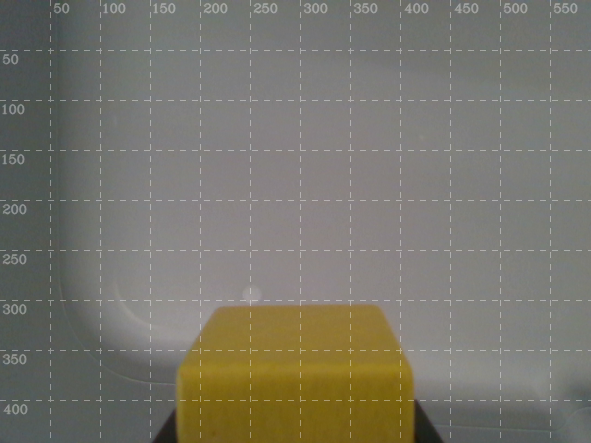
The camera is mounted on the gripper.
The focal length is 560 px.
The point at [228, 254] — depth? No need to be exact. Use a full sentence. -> The point at [228, 254] appears at a camera distance of 447 millimetres.
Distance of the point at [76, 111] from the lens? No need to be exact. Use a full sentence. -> The camera is separated from the point at [76, 111] by 433 millimetres.
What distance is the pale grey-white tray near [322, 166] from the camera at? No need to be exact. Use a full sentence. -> Along the camera's viewing axis, the pale grey-white tray near [322, 166] is 434 millimetres out.
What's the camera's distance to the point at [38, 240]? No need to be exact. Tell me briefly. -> The scene depth at the point at [38, 240] is 441 millimetres.
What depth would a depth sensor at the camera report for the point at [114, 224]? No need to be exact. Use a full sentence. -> The camera sees the point at [114, 224] at a depth of 445 millimetres.
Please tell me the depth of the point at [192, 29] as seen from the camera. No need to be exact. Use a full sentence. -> The estimated depth of the point at [192, 29] from the camera is 421 millimetres.
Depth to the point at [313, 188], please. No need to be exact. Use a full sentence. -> The distance between the lens and the point at [313, 188] is 437 millimetres.
